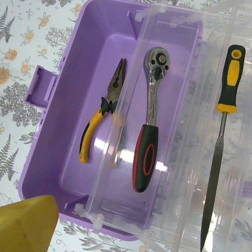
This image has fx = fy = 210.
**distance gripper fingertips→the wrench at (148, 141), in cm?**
10.7

